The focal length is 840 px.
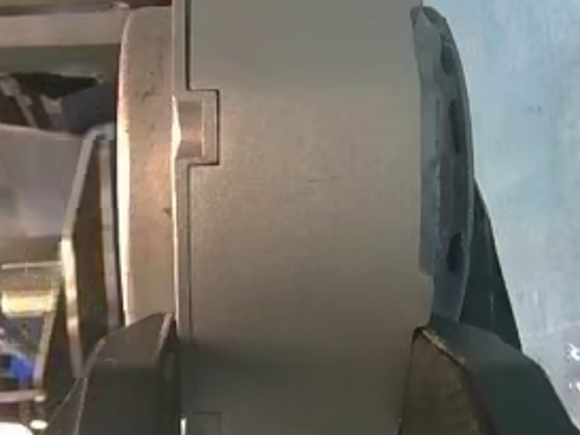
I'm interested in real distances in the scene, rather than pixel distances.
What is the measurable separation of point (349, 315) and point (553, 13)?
0.173 metres

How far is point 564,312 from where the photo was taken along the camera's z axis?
0.236 metres

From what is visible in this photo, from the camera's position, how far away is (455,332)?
88mm

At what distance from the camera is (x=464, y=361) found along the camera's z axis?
0.262 ft

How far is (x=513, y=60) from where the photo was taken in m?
0.261

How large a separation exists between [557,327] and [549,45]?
0.077 metres

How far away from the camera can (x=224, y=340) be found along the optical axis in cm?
8.8

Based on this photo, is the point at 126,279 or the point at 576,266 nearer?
the point at 126,279

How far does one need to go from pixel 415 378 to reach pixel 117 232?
1.57 inches

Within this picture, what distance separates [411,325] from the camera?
0.294ft

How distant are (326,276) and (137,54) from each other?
0.122 ft

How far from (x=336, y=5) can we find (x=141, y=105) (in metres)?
0.025

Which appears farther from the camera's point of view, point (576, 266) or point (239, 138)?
point (576, 266)

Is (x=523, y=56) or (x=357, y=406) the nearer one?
(x=357, y=406)

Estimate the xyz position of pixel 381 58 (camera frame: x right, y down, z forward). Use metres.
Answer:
(0.009, -0.016, 0.088)

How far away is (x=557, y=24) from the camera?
9.20 inches

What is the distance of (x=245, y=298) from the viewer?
8.6 centimetres

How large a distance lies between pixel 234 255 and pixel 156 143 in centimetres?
1.8

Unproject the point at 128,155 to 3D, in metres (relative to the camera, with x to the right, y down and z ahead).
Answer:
(-0.018, -0.007, 0.095)

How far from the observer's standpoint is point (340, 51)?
0.088 m

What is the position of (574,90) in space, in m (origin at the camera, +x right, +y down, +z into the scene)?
(0.072, -0.032, 0.226)
